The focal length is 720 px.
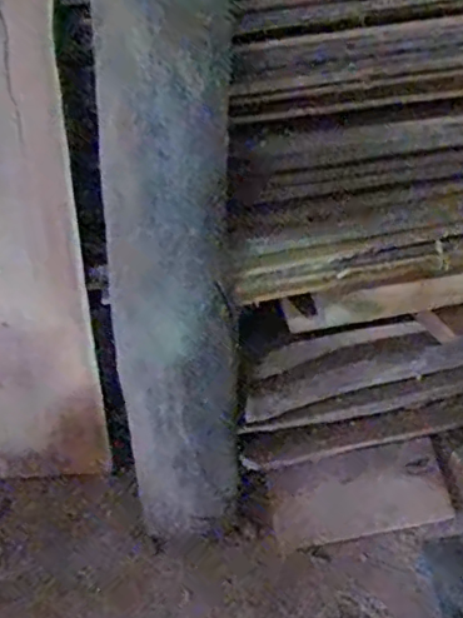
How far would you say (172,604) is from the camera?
138.8 cm

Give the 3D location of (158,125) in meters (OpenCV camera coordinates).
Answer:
(-0.116, -0.297, 1.207)

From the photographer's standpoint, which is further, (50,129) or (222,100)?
(50,129)

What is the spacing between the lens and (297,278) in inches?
51.96

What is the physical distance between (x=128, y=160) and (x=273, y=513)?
0.701m

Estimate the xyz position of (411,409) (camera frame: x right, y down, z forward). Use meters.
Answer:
(0.354, 0.199, 1.382)

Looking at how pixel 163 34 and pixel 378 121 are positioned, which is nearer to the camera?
pixel 163 34

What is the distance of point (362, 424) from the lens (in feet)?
4.507

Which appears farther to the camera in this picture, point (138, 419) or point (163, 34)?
point (138, 419)

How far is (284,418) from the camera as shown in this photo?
4.466 feet

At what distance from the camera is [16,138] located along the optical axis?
1.382 meters

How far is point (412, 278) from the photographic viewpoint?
134.4 centimetres

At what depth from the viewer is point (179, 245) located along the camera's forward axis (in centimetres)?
127.4

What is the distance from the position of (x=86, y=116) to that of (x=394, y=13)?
0.573 meters

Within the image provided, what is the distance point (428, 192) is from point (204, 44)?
0.490 m

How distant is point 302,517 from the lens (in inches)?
53.71

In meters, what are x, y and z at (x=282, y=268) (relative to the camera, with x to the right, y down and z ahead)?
(0.094, -0.073, 1.314)

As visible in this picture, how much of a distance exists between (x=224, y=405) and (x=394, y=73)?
681mm

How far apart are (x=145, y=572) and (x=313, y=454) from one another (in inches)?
16.05

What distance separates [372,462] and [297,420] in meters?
0.168

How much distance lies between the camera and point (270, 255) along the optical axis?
4.300 feet
